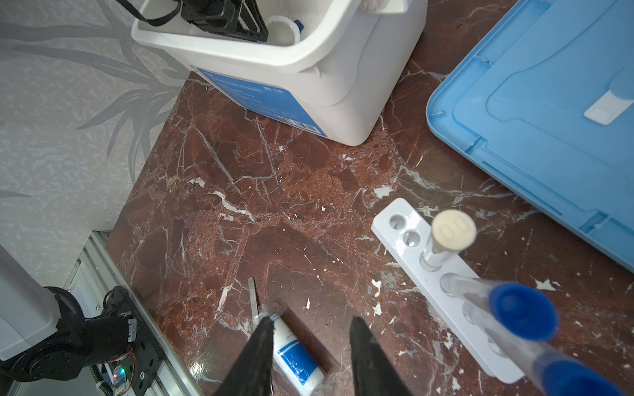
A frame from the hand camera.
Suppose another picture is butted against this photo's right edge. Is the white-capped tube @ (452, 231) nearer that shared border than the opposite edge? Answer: yes
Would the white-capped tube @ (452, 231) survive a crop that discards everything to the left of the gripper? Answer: yes
